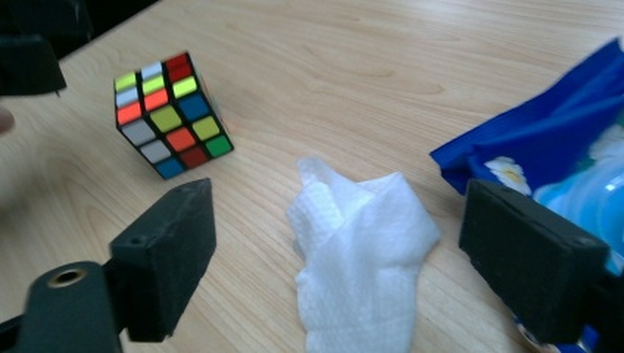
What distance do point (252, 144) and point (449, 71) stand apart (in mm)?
160

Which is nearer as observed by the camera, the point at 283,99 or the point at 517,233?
the point at 517,233

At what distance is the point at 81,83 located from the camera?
35.1 centimetres

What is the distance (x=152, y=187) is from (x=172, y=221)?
0.602 feet

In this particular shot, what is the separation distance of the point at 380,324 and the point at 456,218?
72mm

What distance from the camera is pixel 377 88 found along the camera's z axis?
0.248 m

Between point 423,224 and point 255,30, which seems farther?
point 255,30

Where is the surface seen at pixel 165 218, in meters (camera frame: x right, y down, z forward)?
(-0.033, 0.009, 0.072)

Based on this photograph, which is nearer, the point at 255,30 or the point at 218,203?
the point at 218,203

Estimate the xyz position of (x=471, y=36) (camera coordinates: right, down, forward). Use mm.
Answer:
(133, -116, 263)

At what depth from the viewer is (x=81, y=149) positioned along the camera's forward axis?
10.98 inches

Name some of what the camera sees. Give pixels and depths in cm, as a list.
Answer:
- cube (165, 113): 19.6 cm
- blue wipe pack (530, 138): 14.4 cm
- crumpled white wipe (361, 249): 14.8 cm

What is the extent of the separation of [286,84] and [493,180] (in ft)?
0.605

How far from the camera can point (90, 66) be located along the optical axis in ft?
1.218

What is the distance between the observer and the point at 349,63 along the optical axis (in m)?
0.273

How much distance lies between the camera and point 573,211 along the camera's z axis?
0.146m

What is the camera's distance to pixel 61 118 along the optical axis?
317 mm

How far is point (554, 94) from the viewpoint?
0.158 m
